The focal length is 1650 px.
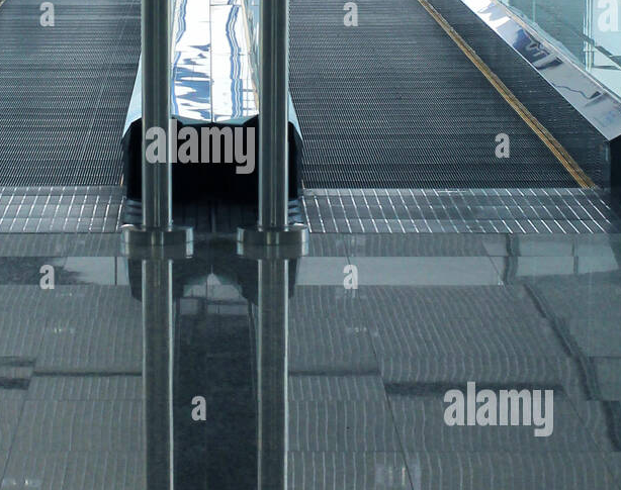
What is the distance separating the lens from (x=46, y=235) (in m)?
5.18

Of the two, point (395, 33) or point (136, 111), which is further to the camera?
point (395, 33)

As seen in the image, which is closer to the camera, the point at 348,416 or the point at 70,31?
the point at 348,416

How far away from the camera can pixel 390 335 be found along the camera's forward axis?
416cm

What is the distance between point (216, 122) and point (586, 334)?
178 centimetres

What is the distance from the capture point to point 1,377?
3829 millimetres

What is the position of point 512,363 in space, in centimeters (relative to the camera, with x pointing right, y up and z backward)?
(48, -28, -397)

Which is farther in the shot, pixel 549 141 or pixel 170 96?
pixel 549 141

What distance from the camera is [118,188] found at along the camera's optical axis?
592 cm

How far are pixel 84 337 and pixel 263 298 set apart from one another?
57 centimetres

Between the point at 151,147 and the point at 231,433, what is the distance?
5.53ft

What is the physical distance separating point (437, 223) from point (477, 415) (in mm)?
1861

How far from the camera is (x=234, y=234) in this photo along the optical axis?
16.8 ft

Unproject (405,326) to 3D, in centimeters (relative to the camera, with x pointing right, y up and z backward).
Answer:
(24, -21, -424)

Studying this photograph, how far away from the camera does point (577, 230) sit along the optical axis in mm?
5347

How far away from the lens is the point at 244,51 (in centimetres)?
639

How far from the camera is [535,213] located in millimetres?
5582

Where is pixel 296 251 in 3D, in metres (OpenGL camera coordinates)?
(-0.04, -0.02, -4.94)

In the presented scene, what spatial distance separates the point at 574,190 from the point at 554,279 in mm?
1293

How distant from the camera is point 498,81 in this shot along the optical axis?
7936mm

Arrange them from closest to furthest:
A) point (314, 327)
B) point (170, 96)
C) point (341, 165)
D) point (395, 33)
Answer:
1. point (314, 327)
2. point (170, 96)
3. point (341, 165)
4. point (395, 33)

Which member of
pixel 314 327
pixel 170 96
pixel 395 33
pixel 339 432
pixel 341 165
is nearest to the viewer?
pixel 339 432

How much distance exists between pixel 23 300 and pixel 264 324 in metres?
0.70
